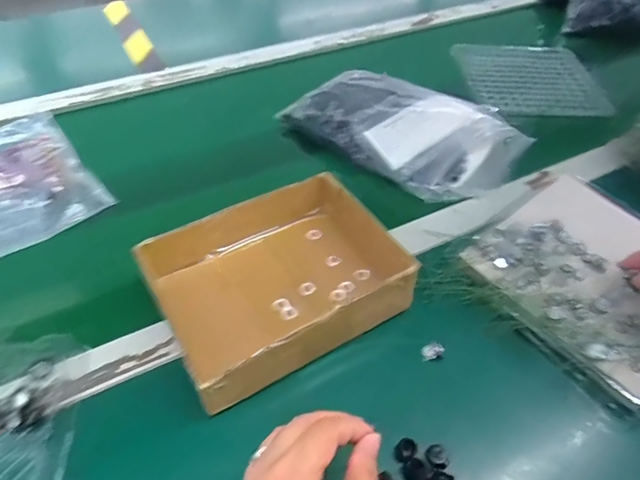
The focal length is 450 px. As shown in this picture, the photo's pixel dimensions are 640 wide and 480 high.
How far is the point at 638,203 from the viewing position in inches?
23.43

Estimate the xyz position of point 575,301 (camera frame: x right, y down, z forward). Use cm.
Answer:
(23.6, 5.7, 41.7)

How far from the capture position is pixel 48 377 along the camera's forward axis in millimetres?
372

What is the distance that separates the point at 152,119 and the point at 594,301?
65.5 centimetres

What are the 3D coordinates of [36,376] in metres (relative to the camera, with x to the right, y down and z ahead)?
(-0.232, 0.111, 0.369)

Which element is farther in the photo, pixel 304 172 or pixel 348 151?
pixel 304 172

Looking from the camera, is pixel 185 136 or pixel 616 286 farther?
pixel 185 136

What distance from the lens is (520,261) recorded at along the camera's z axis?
0.445 m

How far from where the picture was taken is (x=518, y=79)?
0.774m

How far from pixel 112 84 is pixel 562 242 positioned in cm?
67.8

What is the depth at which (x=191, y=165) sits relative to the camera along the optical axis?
0.759m

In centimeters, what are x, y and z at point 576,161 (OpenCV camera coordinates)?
(35.3, -10.8, 62.2)

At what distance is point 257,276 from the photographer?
453 mm

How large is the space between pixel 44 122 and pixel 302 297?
0.423 m

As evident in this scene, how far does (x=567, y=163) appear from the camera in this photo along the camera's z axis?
626 mm

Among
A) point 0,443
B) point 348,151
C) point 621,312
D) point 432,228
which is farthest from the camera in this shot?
point 348,151

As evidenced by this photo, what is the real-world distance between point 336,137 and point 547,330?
335mm

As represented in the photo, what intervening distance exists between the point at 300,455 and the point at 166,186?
636 millimetres

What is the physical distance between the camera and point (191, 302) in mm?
446

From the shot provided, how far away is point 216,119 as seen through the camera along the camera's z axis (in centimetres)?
72.1

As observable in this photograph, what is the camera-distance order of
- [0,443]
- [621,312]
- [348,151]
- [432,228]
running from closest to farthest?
[0,443]
[621,312]
[432,228]
[348,151]

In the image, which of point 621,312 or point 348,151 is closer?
point 621,312

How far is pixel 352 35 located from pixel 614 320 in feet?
2.014
